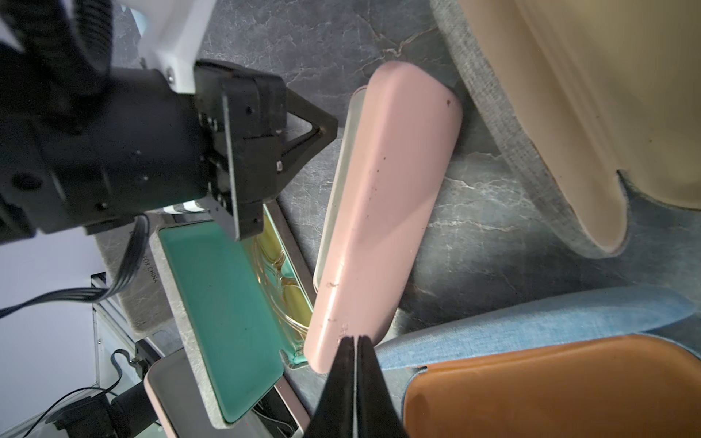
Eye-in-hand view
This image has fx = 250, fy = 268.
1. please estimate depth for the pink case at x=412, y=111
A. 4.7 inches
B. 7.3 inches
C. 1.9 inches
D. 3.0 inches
A.
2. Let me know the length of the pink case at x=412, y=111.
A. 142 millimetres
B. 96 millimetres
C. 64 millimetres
A.
